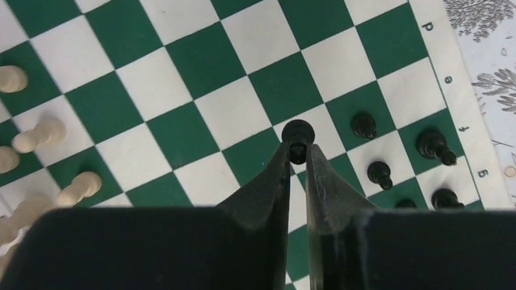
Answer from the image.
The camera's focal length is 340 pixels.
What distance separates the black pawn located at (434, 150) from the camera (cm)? Around 21.4 centimetres
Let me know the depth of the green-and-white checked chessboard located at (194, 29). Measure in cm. Around 20.5 centimetres
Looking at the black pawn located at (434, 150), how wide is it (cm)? Around 1.7 centimetres
